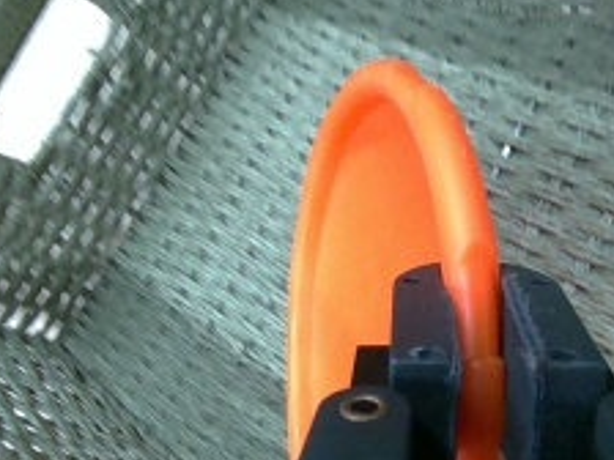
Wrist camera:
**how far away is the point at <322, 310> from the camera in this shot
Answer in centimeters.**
23.6 cm

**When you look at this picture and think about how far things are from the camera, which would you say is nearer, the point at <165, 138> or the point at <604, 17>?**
the point at <604, 17>

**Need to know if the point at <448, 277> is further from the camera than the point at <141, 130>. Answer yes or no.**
no

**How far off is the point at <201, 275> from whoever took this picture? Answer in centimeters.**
31.5 cm

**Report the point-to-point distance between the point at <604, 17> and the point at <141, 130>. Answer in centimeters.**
23.4 cm

